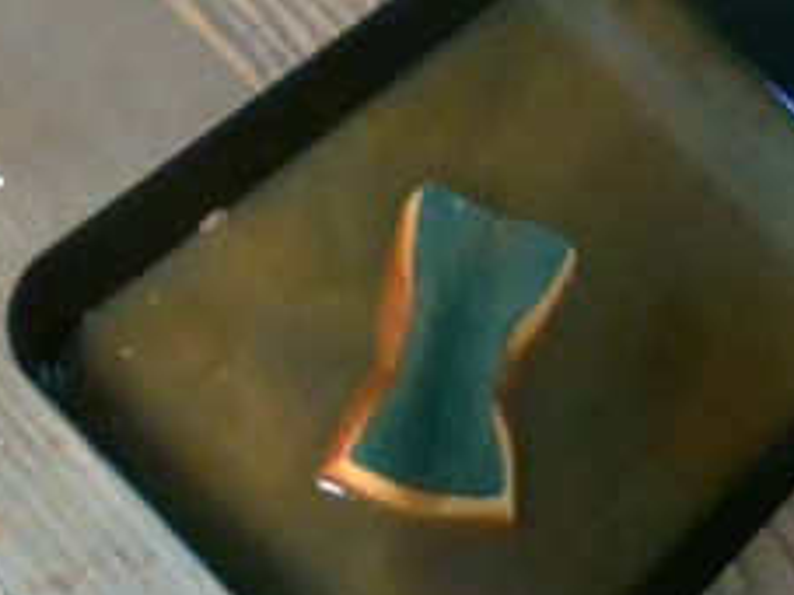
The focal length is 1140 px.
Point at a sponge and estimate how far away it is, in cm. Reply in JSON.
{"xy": [449, 372], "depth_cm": 32.1}
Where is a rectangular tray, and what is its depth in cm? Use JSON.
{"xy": [61, 327], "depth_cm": 32.5}
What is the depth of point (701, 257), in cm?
38.1
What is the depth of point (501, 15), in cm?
39.0
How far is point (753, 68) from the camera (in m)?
0.402
